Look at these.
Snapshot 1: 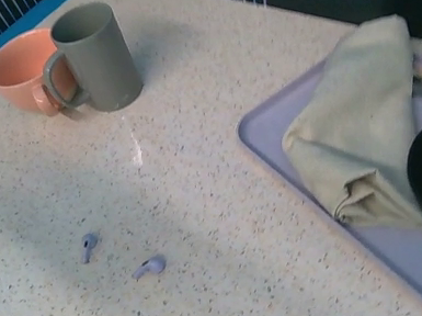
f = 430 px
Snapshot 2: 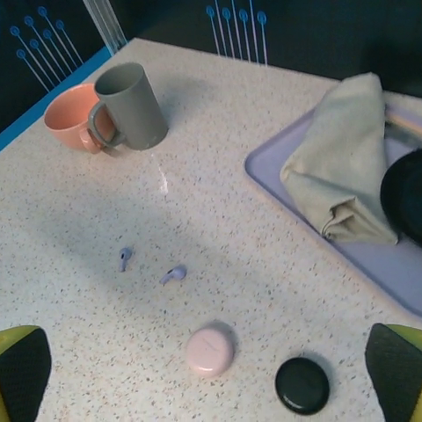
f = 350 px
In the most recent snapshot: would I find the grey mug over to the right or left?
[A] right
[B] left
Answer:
[B]
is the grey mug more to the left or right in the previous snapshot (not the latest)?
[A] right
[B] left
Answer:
[B]
